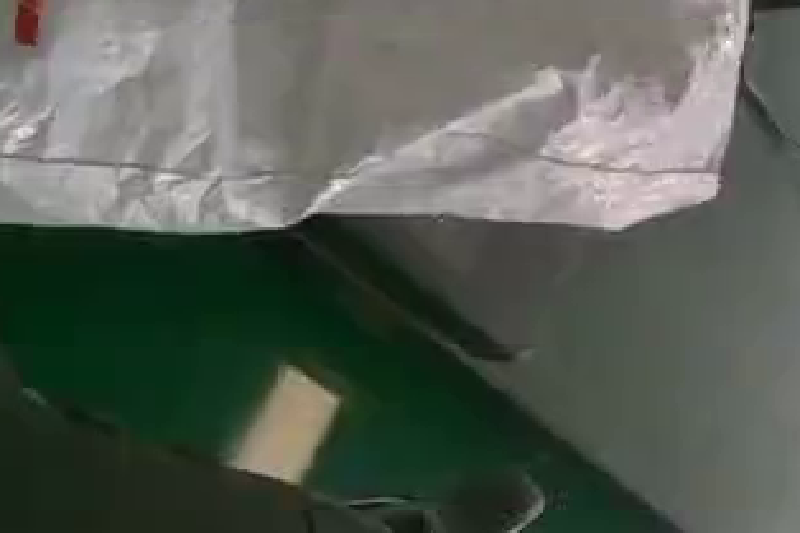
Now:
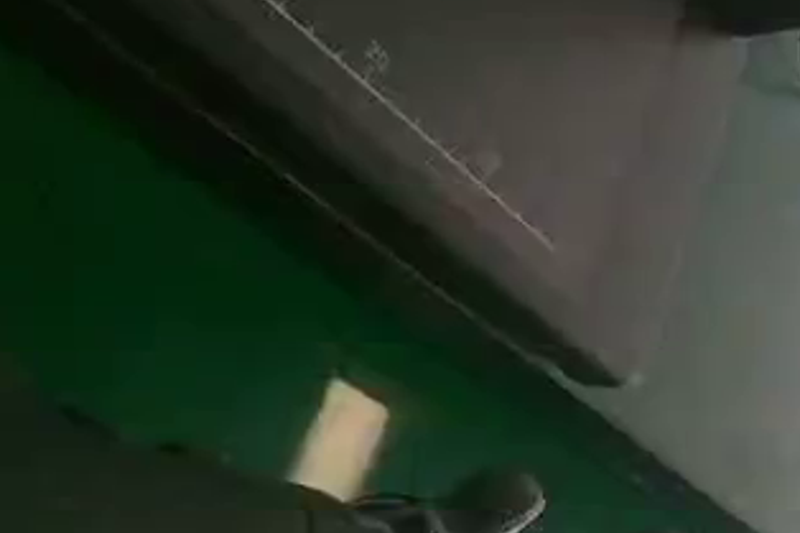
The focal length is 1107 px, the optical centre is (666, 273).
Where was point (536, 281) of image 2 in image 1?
[426, 260]
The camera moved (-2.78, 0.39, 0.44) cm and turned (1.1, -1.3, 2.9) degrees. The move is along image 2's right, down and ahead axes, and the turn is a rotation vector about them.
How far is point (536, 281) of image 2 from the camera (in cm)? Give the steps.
In image 1: (426, 260)
Lens distortion: small
Corrected for the turn = (426, 260) rotated by (-1.1, 1.3, -2.9) degrees = (452, 293)
Parallax in x = 452 − 536 = -84 px
Pixels from centre = 452 − 666 = -214 px
Depth = (focal length × move right − pixels from centre × move ahead) ÷ parallax = (1107 × (-2.78) − (-214) × 0.44) ÷ (-84) = (-3077.46 − (-94.16)) ÷ (-84) = -2983.3 ÷ (-84) = 35.5 cm
